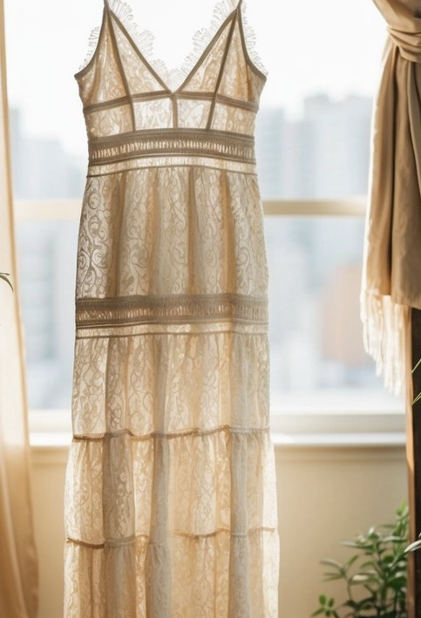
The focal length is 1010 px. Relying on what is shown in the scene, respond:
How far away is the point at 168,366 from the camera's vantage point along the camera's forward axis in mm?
2111

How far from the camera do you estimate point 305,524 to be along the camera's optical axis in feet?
9.51

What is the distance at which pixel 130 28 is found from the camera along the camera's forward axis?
81.8 inches

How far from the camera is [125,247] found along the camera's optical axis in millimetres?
2085

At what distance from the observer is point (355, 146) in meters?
2.98

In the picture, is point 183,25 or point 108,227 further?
point 183,25

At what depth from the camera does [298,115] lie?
2961mm

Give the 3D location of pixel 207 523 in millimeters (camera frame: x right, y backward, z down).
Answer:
(-6, -2135, 445)

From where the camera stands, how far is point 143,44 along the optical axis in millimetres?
2079

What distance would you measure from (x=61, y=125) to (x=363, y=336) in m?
1.07

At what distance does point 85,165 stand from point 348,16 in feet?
2.89

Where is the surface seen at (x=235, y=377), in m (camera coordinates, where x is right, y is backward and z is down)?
(0.05, -2.12, 0.14)

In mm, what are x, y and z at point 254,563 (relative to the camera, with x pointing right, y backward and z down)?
(90, -2161, 532)

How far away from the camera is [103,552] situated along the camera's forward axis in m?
2.07

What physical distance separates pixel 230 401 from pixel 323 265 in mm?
979

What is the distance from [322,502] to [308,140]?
1041mm

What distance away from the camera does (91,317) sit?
210 cm

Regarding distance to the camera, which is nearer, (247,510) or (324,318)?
(247,510)

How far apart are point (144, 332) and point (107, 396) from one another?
0.15 metres

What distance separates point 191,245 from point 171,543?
2.08ft

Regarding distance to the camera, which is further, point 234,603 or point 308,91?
point 308,91
